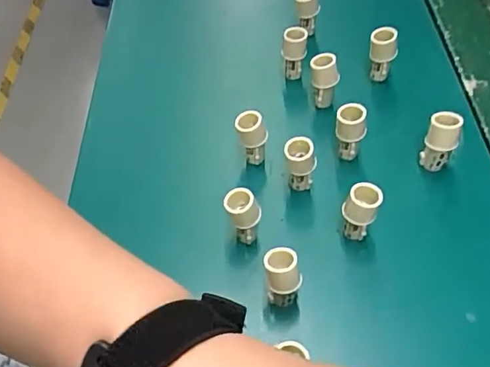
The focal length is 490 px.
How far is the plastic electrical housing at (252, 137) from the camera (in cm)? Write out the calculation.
Opposite edges: (244, 110), (262, 163)
Actual span: about 4.0 cm
Span in the image = sqrt((262 - 244)^2 + (163 - 110)^2) = 56 px
Distance from the camera = focal length * actual span / span in the image = 490 * 4.0 / 56 = 35.0 cm
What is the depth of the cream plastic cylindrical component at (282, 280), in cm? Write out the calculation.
Opposite edges: (280, 246), (287, 306)
Actual span: about 3.5 cm
Span in the image = sqrt((287 - 280)^2 + (306 - 246)^2) = 60 px
Distance from the camera = focal length * actual span / span in the image = 490 * 3.5 / 60 = 28.6 cm
